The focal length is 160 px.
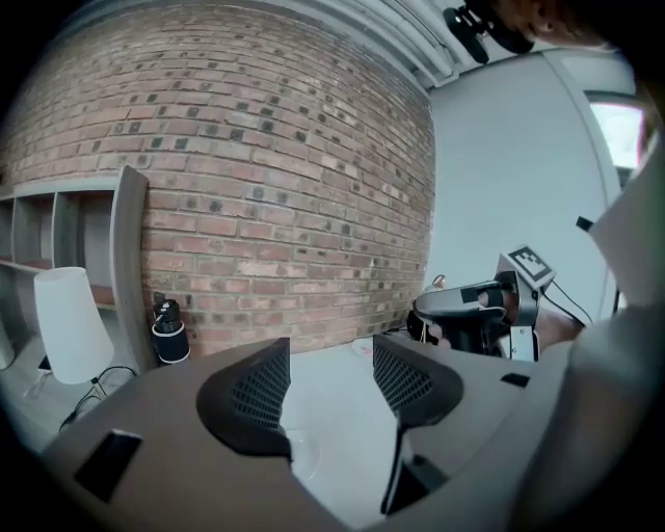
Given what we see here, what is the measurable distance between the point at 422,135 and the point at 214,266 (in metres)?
1.319

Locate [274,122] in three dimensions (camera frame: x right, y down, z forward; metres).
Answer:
(-0.188, -0.463, 0.389)

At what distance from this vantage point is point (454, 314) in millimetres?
142

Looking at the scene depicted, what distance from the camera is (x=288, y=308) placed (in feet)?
1.722

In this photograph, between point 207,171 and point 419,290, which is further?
point 419,290

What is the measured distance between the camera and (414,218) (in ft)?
2.647

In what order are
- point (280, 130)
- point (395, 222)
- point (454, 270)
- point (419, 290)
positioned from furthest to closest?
point (419, 290)
point (454, 270)
point (395, 222)
point (280, 130)

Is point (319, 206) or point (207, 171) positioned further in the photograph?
point (319, 206)

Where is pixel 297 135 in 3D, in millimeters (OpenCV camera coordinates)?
(-117, -434, 436)

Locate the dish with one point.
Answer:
[302, 449]

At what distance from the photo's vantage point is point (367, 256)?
2.196 ft

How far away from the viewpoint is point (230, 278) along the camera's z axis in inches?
16.44

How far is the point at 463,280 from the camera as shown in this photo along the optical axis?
76.1cm

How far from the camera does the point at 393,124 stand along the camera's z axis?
63.6cm

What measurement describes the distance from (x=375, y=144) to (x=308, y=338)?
88.7cm

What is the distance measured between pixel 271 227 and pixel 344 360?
56.6 cm

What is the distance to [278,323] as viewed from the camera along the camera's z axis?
516 mm

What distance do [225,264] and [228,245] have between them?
0.181ft
